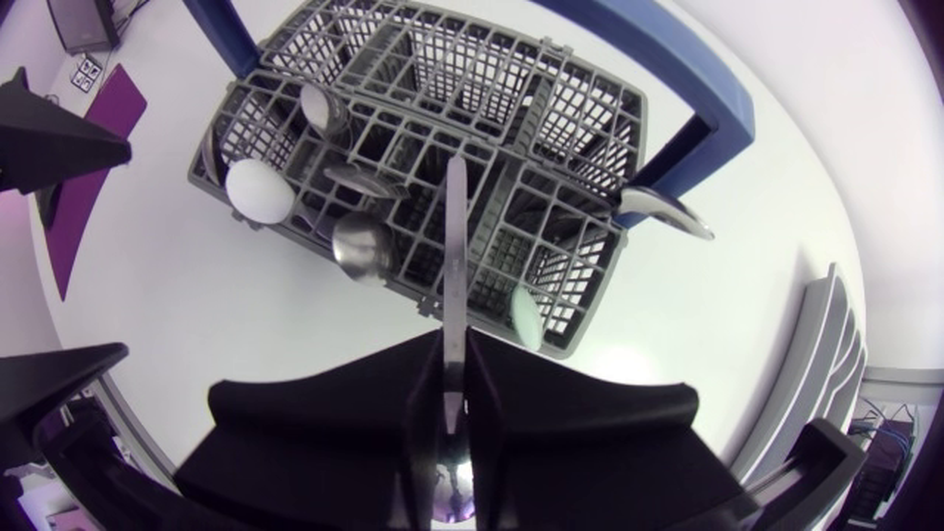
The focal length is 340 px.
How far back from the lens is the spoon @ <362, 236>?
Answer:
4.6in
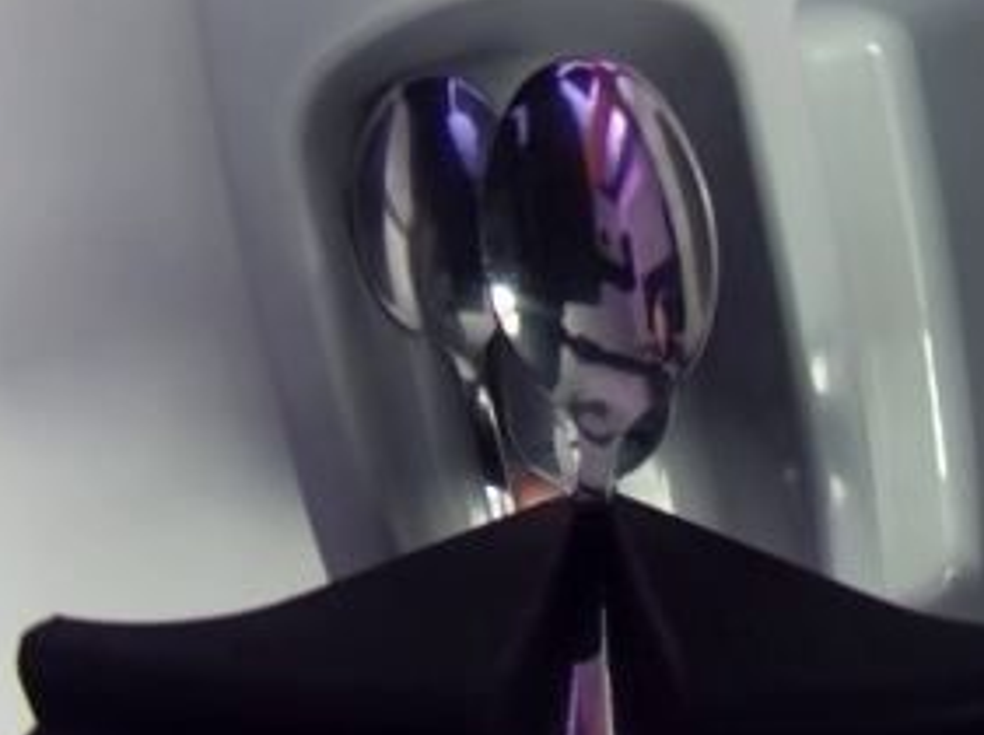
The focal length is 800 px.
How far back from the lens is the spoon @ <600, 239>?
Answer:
3.4in
